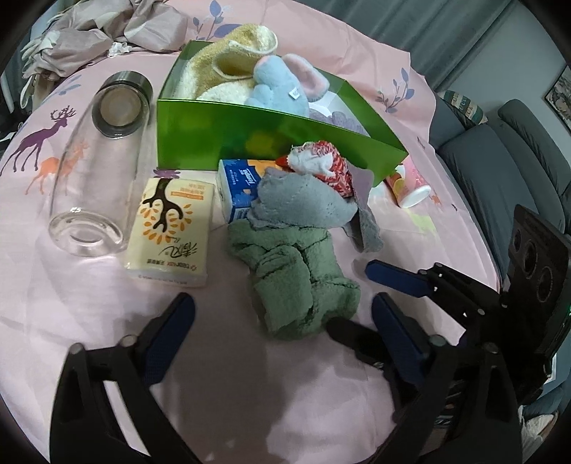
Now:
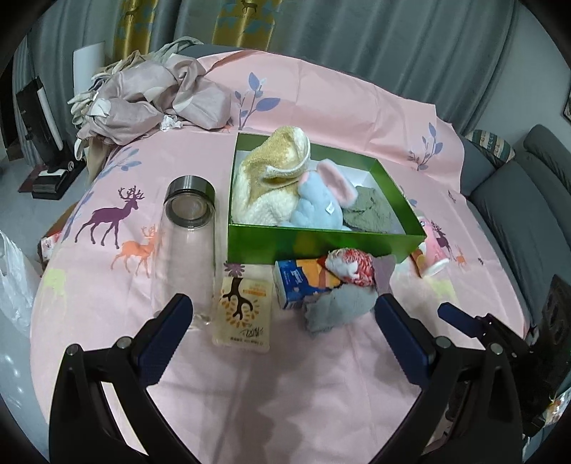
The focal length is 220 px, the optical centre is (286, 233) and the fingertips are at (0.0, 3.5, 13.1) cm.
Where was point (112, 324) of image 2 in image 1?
[17, 260]
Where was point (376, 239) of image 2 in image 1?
[351, 145]
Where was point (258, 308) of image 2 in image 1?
[191, 215]
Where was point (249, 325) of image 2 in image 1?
[176, 240]
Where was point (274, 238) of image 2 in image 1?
[220, 133]
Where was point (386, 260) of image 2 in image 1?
[363, 173]
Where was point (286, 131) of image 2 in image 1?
[247, 28]
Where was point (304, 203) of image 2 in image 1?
[262, 88]
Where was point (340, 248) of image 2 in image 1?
[308, 141]
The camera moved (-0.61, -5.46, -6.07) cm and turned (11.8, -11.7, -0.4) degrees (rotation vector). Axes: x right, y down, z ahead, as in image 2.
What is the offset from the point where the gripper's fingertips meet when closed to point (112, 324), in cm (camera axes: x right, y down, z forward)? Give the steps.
Same point in image 1: (17, 260)
Lens distortion: too large to triangulate
Depth ≈ 15.4 cm
Right of the camera ≈ -17.4 cm
Down from the camera ≈ 9.1 cm
From the fingertips = (right, down, depth) - fingertips = (-17.4, 9.1, 15.4) - (0.0, 3.5, 13.1) = (-17.4, 5.6, 2.3) cm
Is that point where the fingertips would close? no
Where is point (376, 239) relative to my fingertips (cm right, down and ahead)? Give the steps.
Same point in image 1: (351, 145)
Lens distortion: too large to triangulate
Depth ≈ 24.5 cm
Right of the camera ≈ 10.7 cm
Down from the camera ≈ 0.7 cm
From the fingertips = (right, down, depth) - fingertips = (10.7, 0.7, 24.5) - (0.0, 3.5, 13.1) = (10.7, -2.8, 11.4) cm
Is that point where the fingertips would close? no
